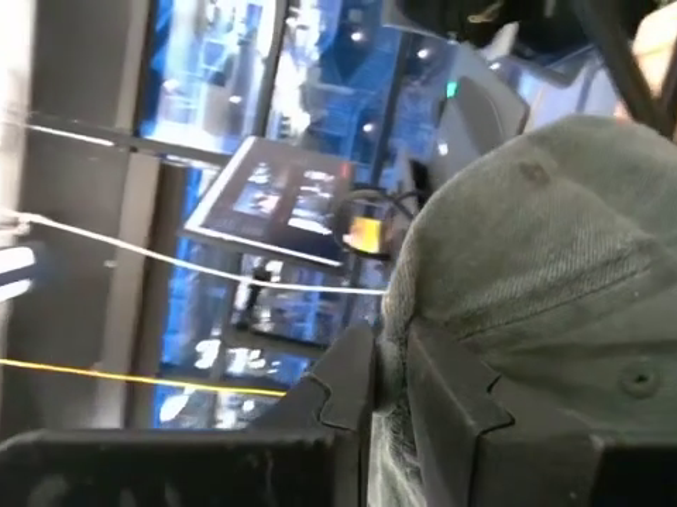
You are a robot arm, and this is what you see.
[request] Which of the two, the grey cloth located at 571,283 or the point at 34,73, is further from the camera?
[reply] the point at 34,73
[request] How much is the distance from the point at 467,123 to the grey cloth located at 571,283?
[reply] 0.98 m
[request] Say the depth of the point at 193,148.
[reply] 2.94 m
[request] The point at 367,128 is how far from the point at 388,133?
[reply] 0.15 m
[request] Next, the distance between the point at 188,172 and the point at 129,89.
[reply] 0.61 m
